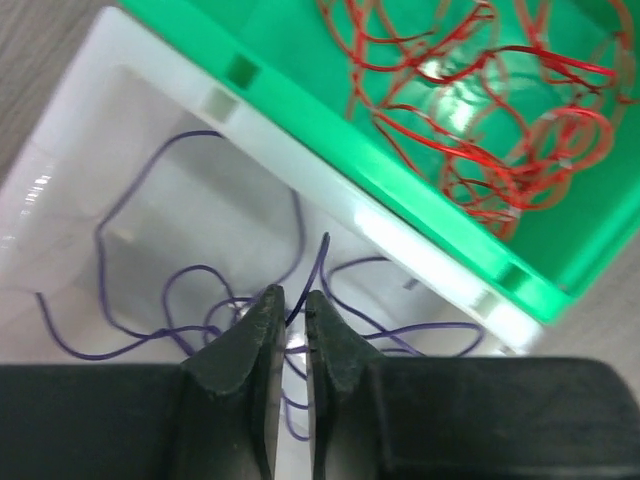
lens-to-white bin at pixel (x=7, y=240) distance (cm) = 11
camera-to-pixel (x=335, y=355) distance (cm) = 9
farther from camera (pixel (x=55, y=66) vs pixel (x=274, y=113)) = pixel (x=55, y=66)
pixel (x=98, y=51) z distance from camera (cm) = 10
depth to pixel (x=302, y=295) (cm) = 19
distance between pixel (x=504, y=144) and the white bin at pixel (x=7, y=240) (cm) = 18
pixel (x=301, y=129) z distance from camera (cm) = 11
